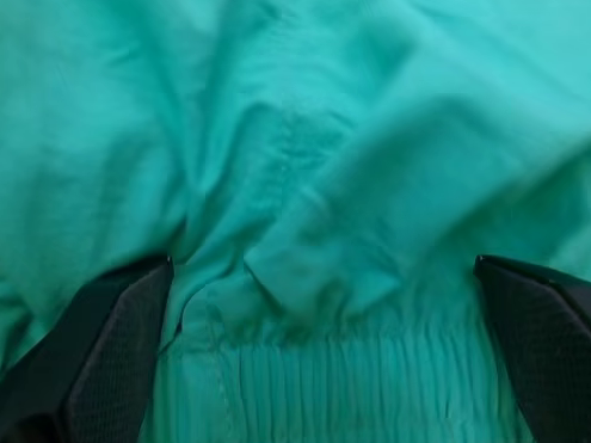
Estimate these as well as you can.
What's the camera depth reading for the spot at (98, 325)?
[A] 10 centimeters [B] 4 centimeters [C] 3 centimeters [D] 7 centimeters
[D]

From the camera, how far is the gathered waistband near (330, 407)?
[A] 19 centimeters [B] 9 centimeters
[B]

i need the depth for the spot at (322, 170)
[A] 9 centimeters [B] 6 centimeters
[A]

